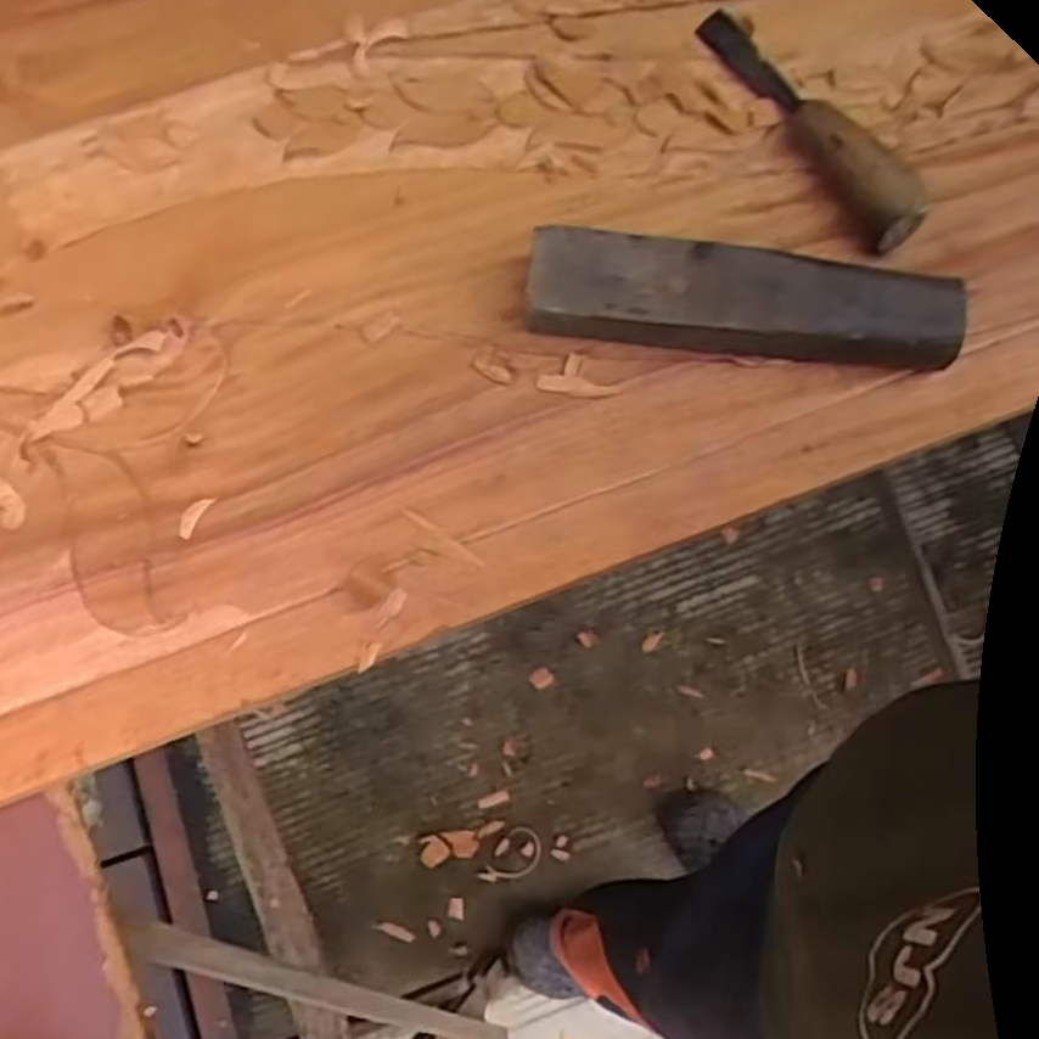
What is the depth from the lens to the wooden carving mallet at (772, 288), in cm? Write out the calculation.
Opposite edges: (527, 277), (967, 327)
True size parallel to the image plane ≈ 27.2 cm
Size in the image = √((967 − 527)² + (327 − 277)²) = 443 px
Focal length ≈ 910 px
Depth = focal length × true size / size in the image = 910 × 27.2 / 443 = 55.9 cm
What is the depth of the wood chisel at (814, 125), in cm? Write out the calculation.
Opposite edges: (719, 9), (906, 241)
True size parallel to the image plane ≈ 19.3 cm
Size in the image = √((906 − 719)² + (241 − 9)²) = 298 px
Depth = focal length × true size / size in the image = 910 × 19.3 / 298 = 58.9 cm
